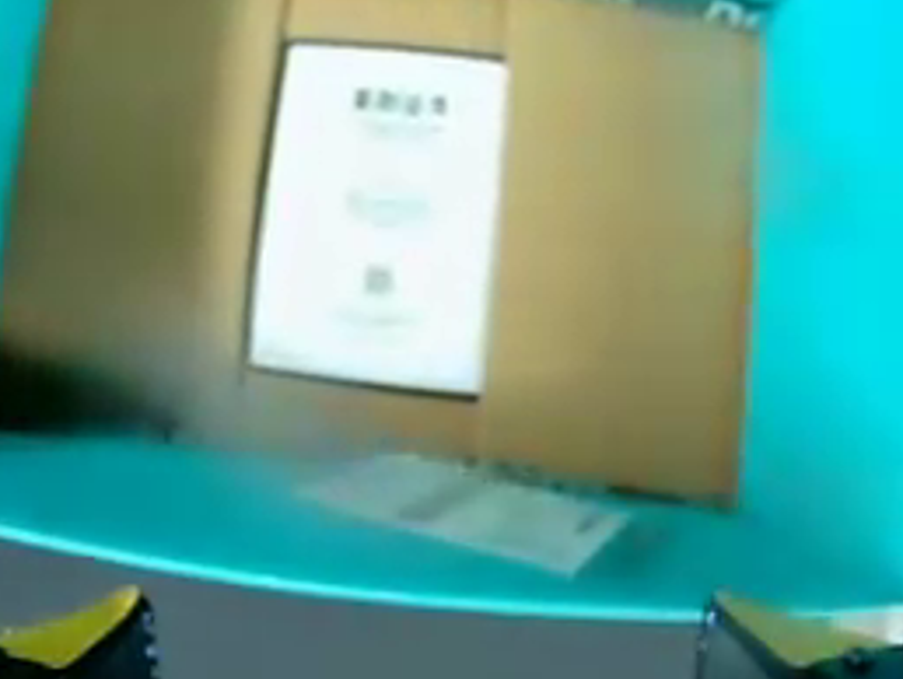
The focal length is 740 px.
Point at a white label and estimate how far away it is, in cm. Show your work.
Position in the image: (379, 211)
Endpoints: (362, 384), (399, 50)
Size in pixels = √((399 − 362)² + (384 − 50)²) = 336 px
Real size ≈ 16.3 cm
Depth = focal length × real size / size in pixels = 740 × 16.3 / 336 = 35.9 cm
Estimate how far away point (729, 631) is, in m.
0.100
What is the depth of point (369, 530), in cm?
23.9
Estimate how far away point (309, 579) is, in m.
0.192
